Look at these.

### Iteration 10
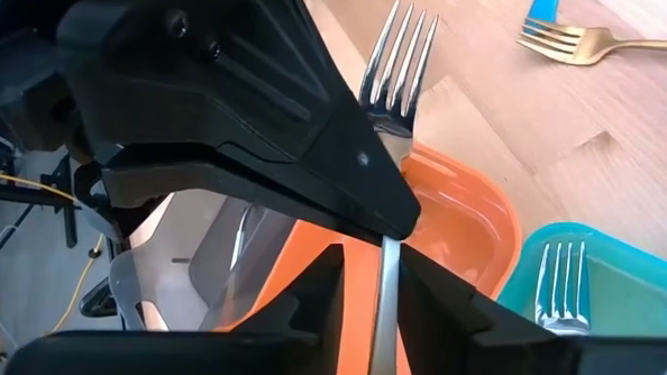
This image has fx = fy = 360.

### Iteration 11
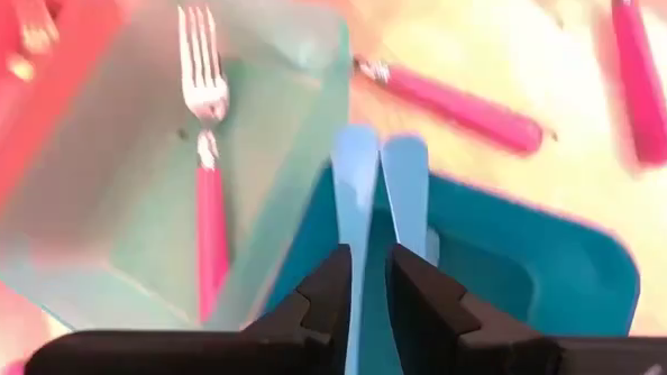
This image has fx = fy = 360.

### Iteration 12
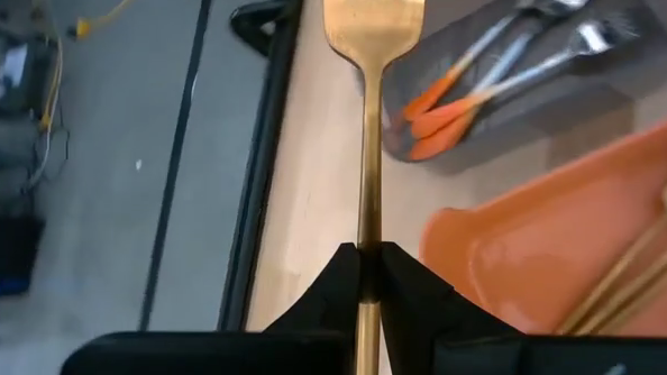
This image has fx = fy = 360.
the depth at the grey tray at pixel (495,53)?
around 276 mm

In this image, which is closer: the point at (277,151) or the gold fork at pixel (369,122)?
the gold fork at pixel (369,122)

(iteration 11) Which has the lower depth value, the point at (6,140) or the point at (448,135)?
the point at (448,135)

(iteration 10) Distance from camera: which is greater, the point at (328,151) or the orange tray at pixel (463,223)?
the orange tray at pixel (463,223)

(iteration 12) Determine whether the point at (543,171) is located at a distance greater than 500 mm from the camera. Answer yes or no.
no

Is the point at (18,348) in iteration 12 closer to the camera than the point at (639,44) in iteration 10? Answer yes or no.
no

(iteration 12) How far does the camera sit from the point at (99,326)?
around 1849 mm

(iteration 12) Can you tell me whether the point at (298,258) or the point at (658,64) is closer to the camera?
the point at (658,64)

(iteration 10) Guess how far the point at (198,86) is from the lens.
around 73 mm

